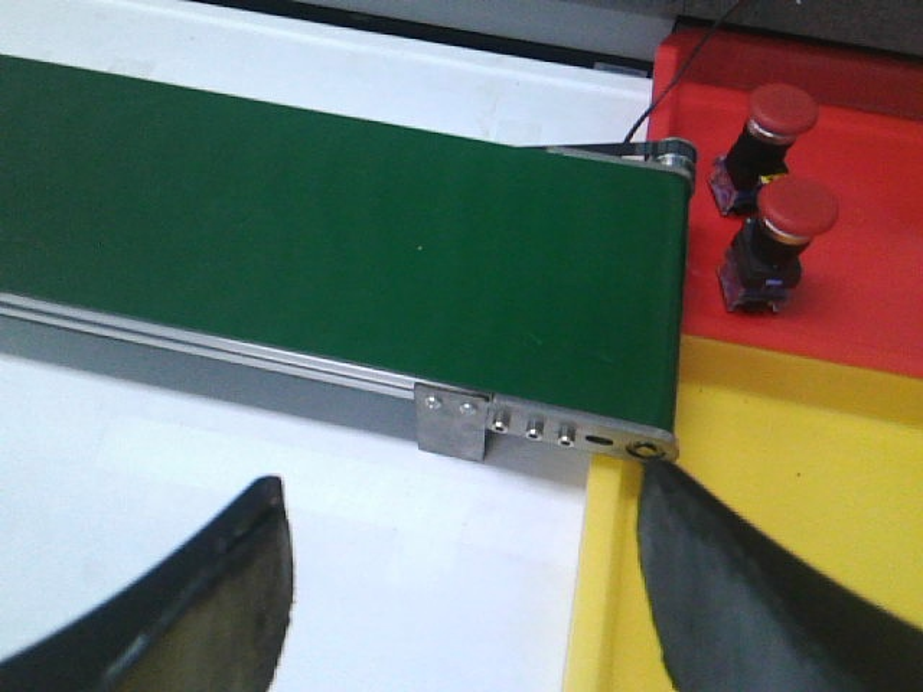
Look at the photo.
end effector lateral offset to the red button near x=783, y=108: 0.174 m right
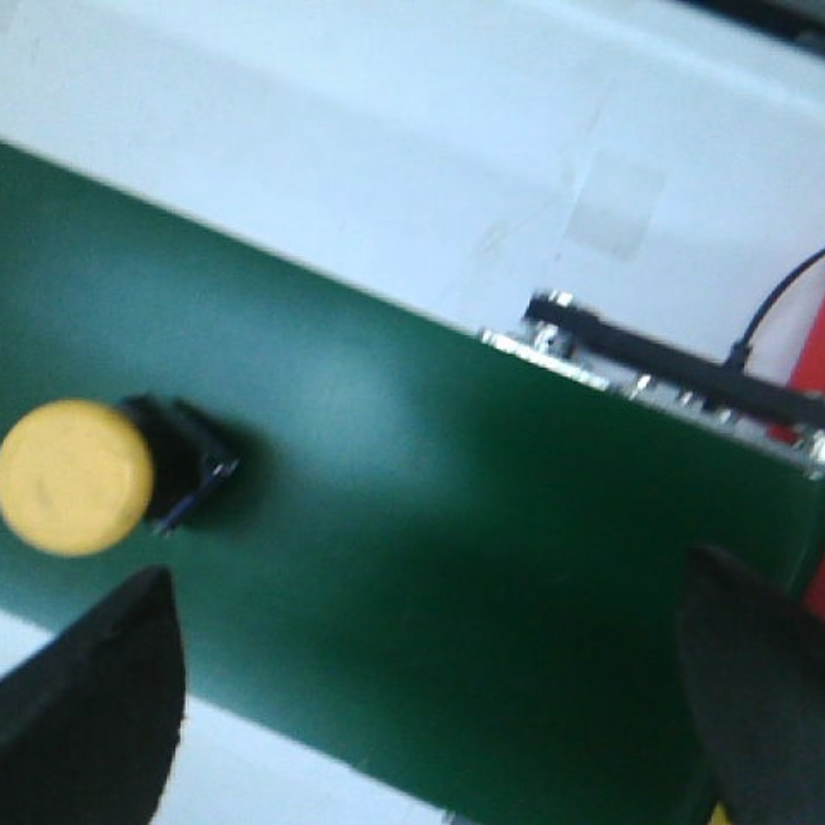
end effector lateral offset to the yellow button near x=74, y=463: 0.096 m left
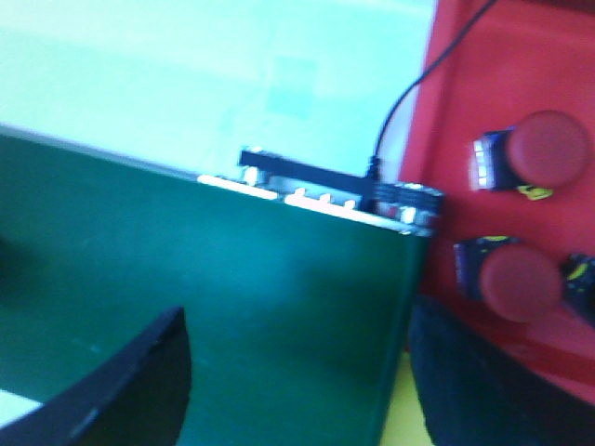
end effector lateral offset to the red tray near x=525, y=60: 0.143 m right
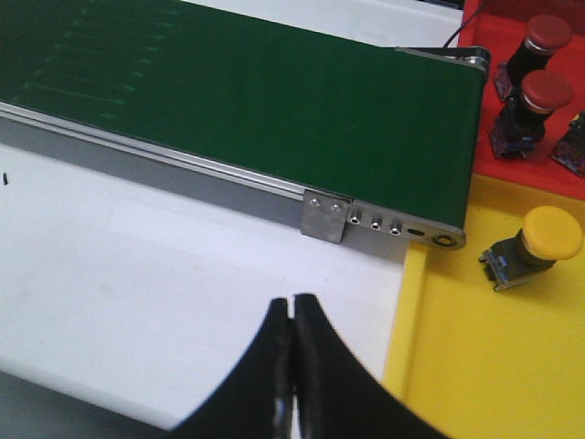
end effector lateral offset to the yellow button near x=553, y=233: 0.166 m right
